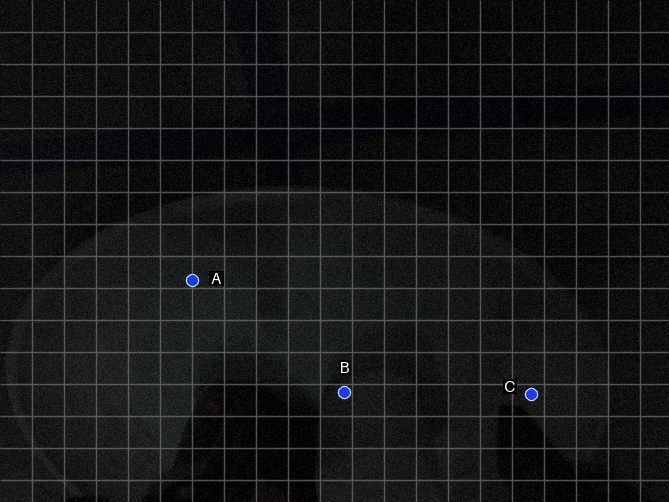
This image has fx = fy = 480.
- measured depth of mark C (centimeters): 17.8
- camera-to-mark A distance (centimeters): 15.7
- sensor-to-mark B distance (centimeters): 17.0
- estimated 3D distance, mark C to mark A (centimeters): 12.8
